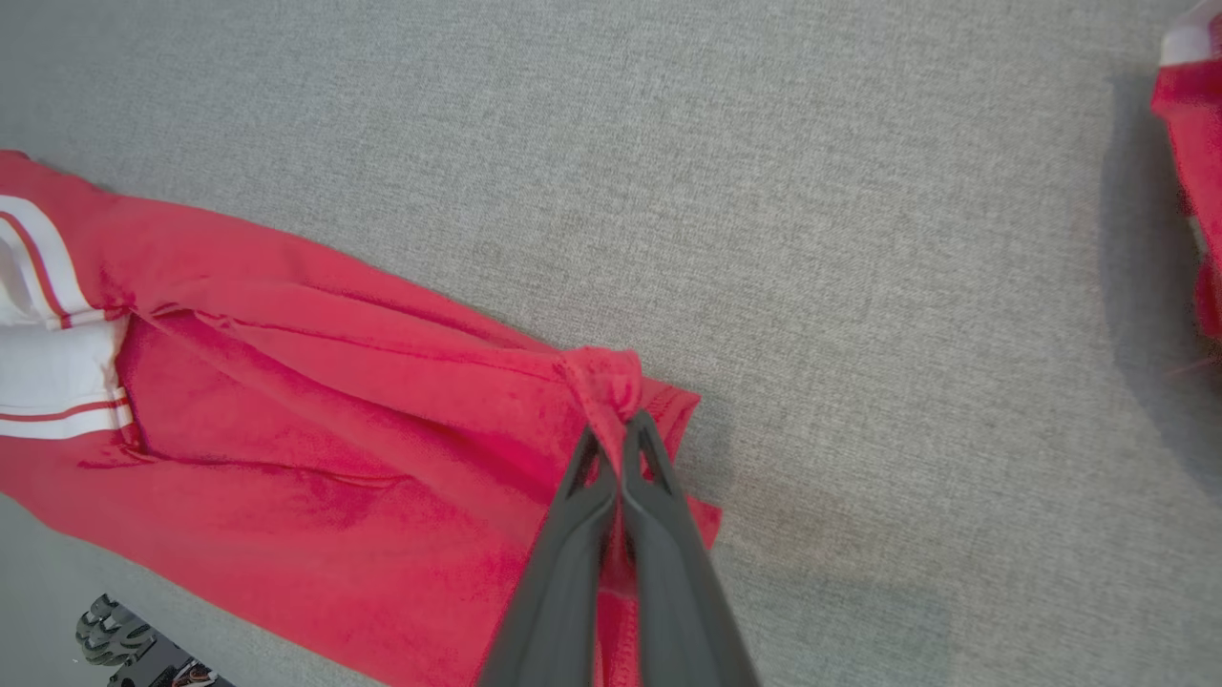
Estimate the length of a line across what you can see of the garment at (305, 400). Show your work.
Actual size ~ 14.8 cm
Edges: (233, 612), (354, 259)
Size in the image = sqrt((354 - 233)**2 + (612 - 259)**2) = 373 px
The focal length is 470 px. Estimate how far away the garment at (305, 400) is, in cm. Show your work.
Distance from the camera = focal length * actual size / size in the image = 470 * 14.8 / 373 = 18.6 cm
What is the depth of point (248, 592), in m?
0.18
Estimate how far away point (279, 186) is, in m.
0.21
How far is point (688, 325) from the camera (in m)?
0.16
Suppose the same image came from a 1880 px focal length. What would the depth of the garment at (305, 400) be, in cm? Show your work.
Distance from the camera = focal length * actual size / size in the image = 1880 * 14.8 / 373 = 74.6 cm
